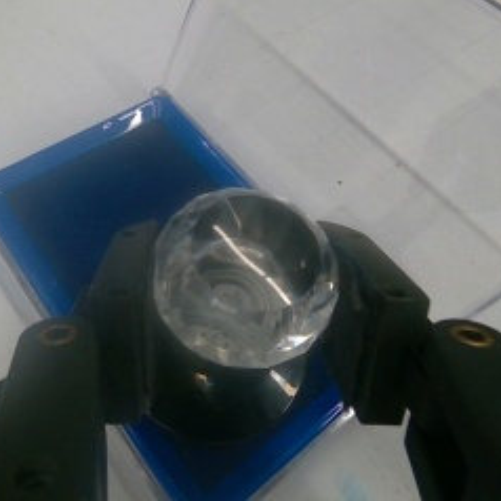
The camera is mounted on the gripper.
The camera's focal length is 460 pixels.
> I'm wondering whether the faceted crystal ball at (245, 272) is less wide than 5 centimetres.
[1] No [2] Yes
[2] Yes
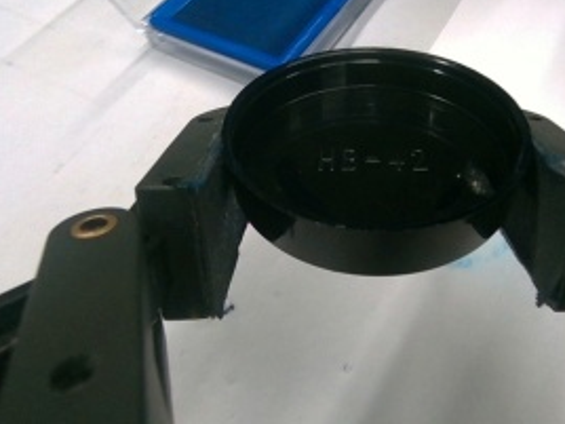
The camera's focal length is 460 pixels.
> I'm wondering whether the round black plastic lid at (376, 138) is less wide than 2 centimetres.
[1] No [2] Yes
[1] No
